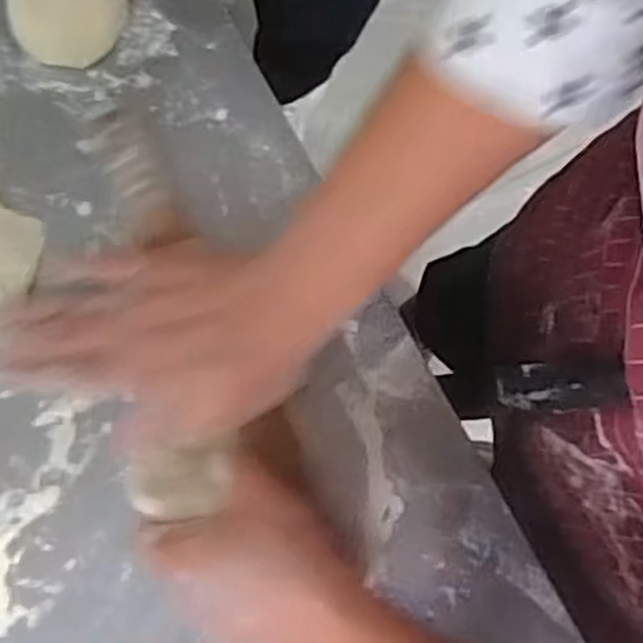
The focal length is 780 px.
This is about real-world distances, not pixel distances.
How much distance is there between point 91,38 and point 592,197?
29.0 cm

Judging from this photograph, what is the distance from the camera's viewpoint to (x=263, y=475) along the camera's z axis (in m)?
0.344

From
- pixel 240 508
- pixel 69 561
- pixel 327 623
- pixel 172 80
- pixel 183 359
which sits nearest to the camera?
pixel 327 623

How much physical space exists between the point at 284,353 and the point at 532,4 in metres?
0.177

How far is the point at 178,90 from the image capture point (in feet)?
1.461

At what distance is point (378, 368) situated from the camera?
43.2cm

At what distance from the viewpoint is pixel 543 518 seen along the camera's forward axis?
1.569ft

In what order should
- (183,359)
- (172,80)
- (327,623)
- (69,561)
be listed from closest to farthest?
(327,623) → (183,359) → (69,561) → (172,80)

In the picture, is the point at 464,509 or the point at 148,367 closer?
the point at 148,367

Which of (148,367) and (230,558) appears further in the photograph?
(148,367)

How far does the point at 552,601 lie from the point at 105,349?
26.4 cm

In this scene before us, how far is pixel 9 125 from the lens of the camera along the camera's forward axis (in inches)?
17.15

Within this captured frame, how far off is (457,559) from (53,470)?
218 mm

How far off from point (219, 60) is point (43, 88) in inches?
4.13

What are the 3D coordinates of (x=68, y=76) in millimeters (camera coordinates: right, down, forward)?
(-148, -143, 439)

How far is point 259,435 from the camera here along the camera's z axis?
384mm

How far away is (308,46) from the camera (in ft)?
3.571

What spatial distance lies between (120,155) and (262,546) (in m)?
0.219

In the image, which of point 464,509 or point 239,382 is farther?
point 464,509

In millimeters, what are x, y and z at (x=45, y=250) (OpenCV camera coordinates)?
(-153, -39, 416)

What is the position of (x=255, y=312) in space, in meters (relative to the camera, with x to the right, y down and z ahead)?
(-0.031, -0.004, 0.361)

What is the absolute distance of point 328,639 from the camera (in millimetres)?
290

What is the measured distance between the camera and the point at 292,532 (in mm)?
314
